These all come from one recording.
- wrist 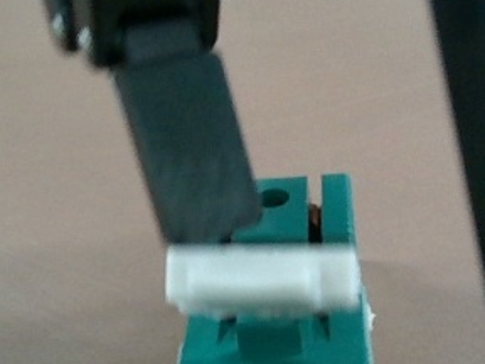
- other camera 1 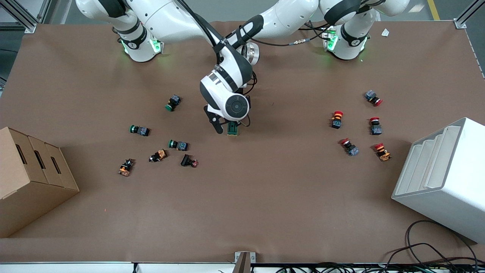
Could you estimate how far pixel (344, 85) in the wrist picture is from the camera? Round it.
About 0.33 meters.
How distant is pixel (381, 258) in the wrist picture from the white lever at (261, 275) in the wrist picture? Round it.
It comes to 0.10 meters.
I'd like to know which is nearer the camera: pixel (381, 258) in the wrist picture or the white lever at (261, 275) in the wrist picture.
The white lever at (261, 275) in the wrist picture, I think.
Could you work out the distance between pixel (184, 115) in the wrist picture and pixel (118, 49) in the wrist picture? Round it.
That's roughly 0.02 meters.
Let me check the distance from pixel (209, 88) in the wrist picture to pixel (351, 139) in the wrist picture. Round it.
It comes to 0.16 meters.
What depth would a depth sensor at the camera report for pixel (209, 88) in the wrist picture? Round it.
Somewhere near 0.14 meters.
